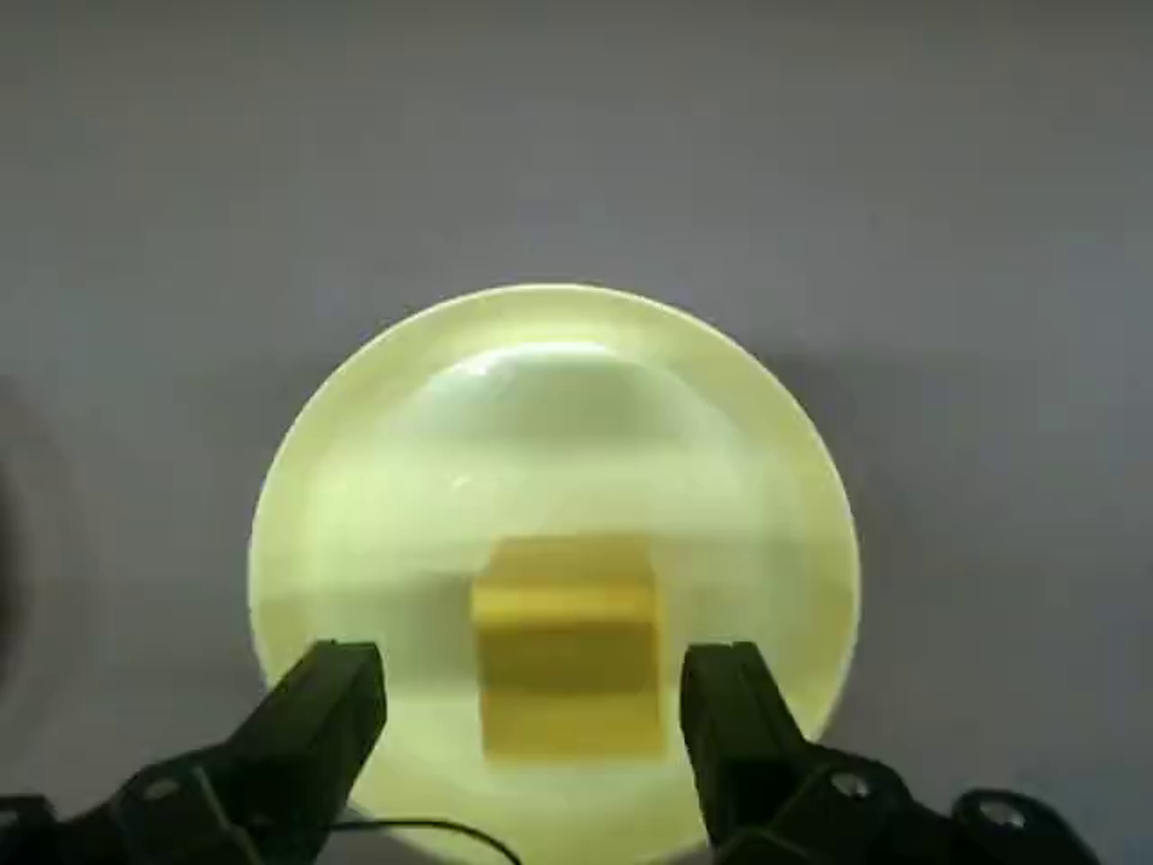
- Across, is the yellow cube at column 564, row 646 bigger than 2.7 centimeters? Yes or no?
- yes
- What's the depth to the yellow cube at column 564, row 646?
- Looks like 17.4 centimeters.
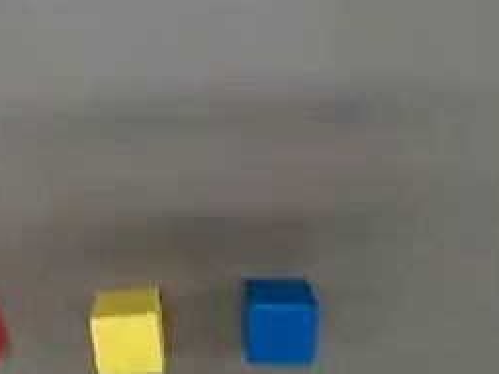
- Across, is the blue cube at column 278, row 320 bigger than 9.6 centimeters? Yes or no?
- no
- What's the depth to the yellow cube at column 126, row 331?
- Looks like 54.8 centimeters.
